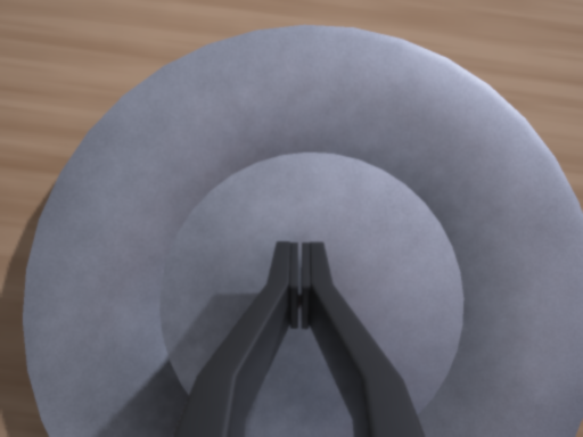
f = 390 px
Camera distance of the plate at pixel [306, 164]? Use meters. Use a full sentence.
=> Seen from the camera, the plate at pixel [306, 164] lies at a depth of 0.143 m.
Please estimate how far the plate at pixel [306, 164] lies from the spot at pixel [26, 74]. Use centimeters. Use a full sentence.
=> The straight-line distance between the plate at pixel [306, 164] and the spot at pixel [26, 74] is 11.2 cm.
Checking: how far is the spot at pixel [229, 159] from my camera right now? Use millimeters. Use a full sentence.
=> In this image, the depth of the spot at pixel [229, 159] is roughly 141 mm.
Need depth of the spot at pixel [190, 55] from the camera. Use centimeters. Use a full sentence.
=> The range from the camera to the spot at pixel [190, 55] is 13.3 cm.
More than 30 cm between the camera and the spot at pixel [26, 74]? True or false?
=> False.
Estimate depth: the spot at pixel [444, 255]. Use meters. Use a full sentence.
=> Looking through the camera, the spot at pixel [444, 255] is about 0.143 m away.
